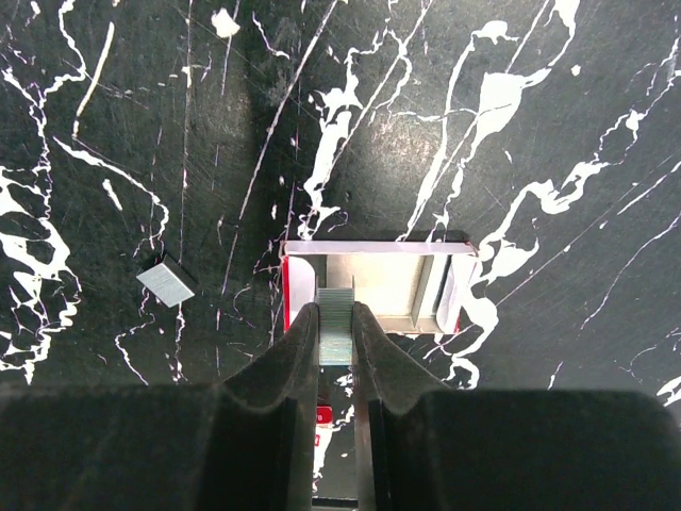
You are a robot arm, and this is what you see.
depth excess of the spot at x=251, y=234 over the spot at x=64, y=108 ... 2.9 cm
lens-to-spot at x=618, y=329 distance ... 18.8 cm
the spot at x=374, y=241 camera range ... 15.1 cm
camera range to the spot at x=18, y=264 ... 14.8 cm
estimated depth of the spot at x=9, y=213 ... 13.6 cm
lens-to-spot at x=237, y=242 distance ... 14.8 cm
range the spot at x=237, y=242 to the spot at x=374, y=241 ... 4.9 cm
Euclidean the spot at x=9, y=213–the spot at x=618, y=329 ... 24.6 cm
